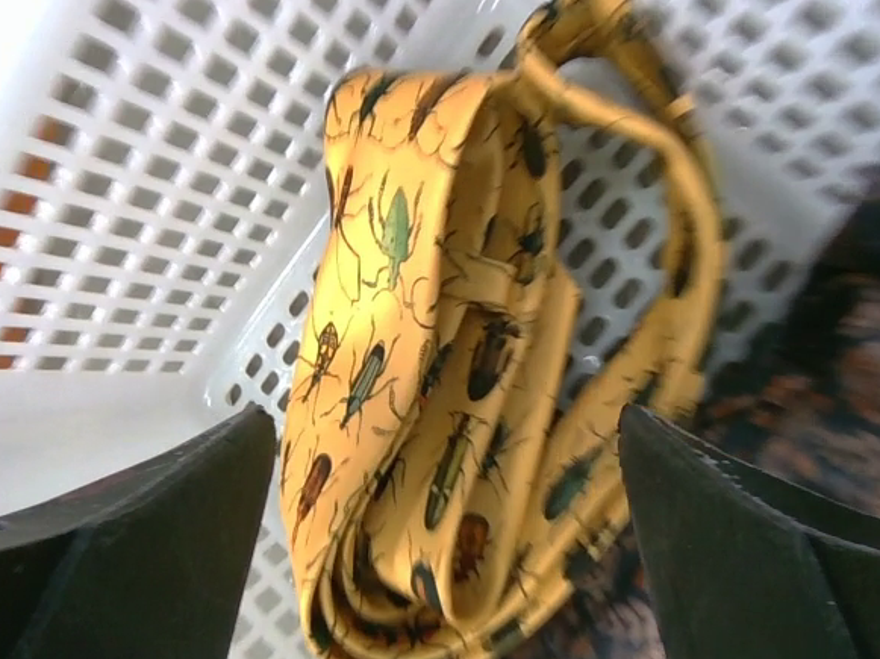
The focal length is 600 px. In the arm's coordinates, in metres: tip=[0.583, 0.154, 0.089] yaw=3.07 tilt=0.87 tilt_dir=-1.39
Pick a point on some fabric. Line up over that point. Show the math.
Fabric: at (447, 515)
Going straight down, the gripper lands at: (466, 407)
Gap right in the image: about -0.002 m
Gap up in the image: about -0.028 m
Image right, in the arm's axes = (cos(yaw), sin(yaw)) = (cos(3.07), sin(3.07)) = (-0.997, 0.072)
Image up, in the arm's axes = (-sin(yaw), cos(yaw)) = (-0.072, -0.997)
Move = gap right * image right + gap up * image up = -0.002 * (-0.997, 0.072) + (-0.028) * (-0.072, -0.997) = (0.004, 0.028) m
Target = tip + move = (0.583, 0.154) + (0.004, 0.028) = (0.587, 0.182) m
Length of the move = sqrt(0.004^2 + 0.028^2) = 0.028 m
Lined up before the move (within 0.02 m)? 0.028 >= 0.02, so no
